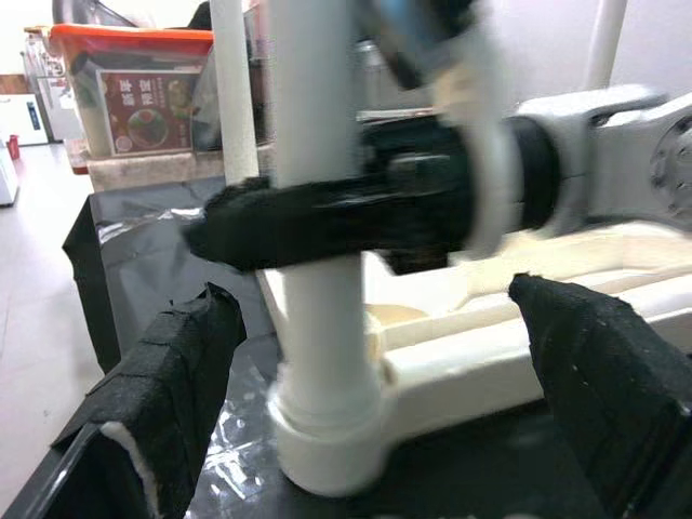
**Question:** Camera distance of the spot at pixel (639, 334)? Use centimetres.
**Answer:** 7.0cm

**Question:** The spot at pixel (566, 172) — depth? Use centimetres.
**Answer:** 16.9cm

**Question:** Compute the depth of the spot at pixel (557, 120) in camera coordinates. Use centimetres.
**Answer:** 16.6cm

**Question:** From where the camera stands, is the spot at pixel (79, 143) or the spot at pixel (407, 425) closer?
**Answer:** the spot at pixel (407, 425)

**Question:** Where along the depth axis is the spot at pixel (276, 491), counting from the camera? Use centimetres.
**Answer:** 20.6cm

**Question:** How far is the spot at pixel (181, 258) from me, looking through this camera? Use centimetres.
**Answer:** 46.7cm

